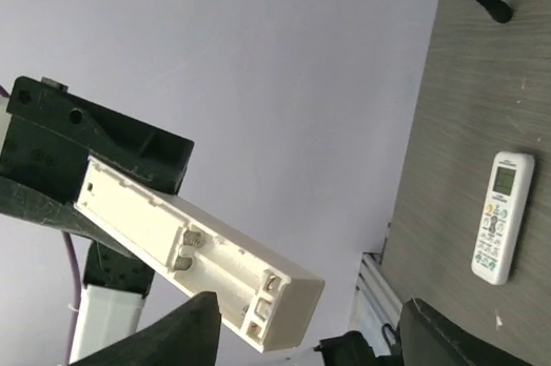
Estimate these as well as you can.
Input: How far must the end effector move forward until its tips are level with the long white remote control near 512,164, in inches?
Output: 10.2
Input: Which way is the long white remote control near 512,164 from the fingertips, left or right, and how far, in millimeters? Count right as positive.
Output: 188
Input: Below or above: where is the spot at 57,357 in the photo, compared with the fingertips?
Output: below
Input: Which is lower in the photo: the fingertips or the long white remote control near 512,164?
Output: the fingertips
